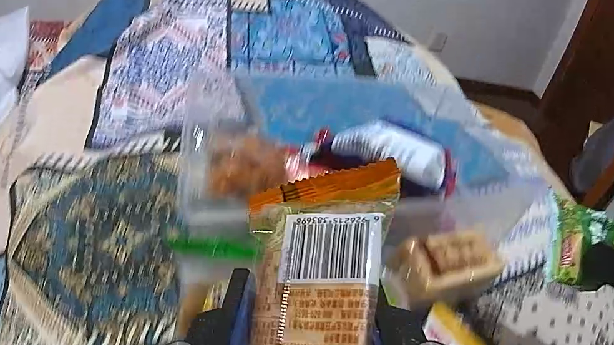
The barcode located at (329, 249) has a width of 2.6 centimetres.
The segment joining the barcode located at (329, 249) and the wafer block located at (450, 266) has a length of 15.8 centimetres.
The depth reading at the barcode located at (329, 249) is 10.1 centimetres.
